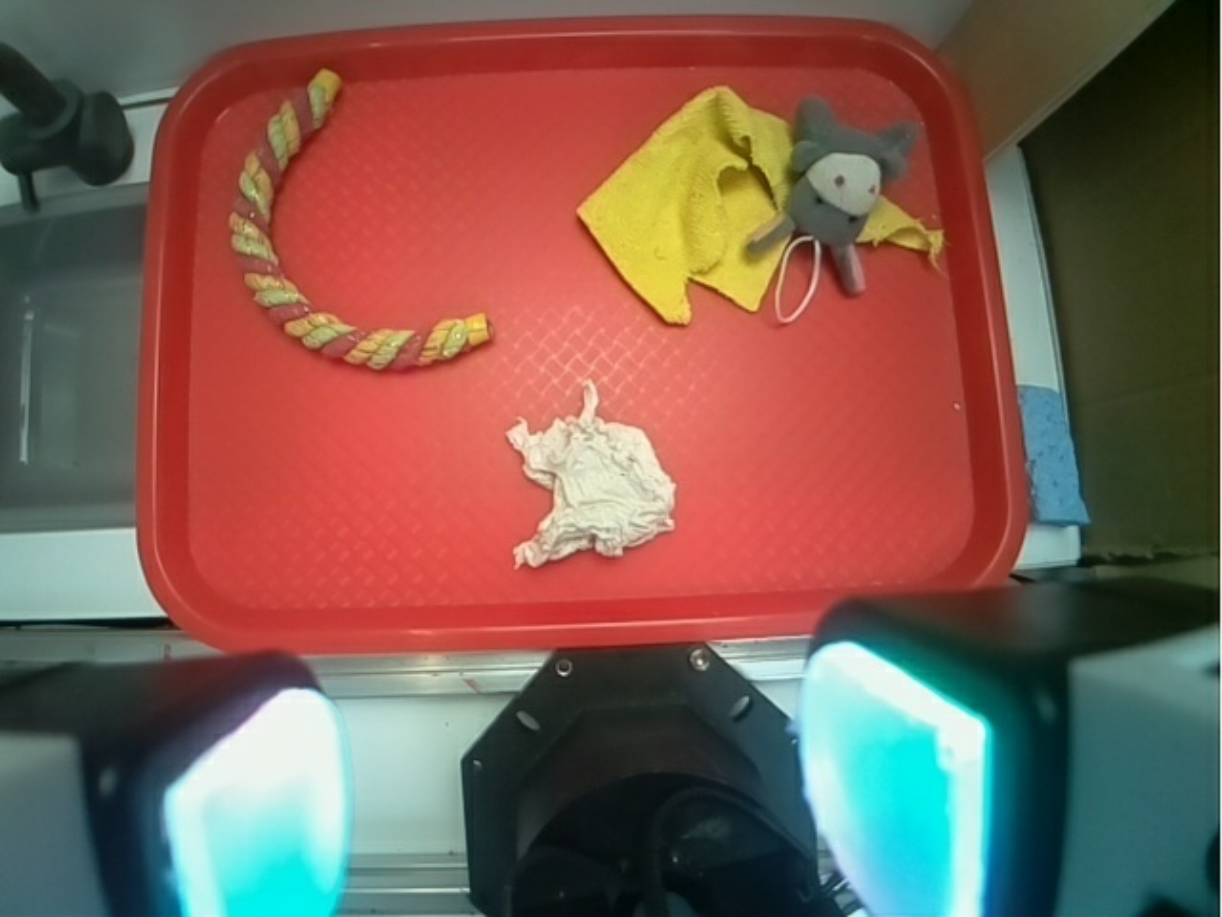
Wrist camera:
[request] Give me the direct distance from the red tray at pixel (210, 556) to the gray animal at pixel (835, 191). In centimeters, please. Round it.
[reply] approximately 33 cm
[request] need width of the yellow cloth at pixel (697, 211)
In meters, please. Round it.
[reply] approximately 0.10 m
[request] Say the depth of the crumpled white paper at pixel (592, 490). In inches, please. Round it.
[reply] approximately 11 in
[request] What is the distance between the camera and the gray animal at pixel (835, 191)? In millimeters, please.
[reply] approximately 271 mm
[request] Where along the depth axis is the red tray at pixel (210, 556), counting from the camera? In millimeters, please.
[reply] approximately 291 mm
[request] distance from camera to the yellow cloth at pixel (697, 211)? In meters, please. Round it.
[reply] approximately 0.29 m
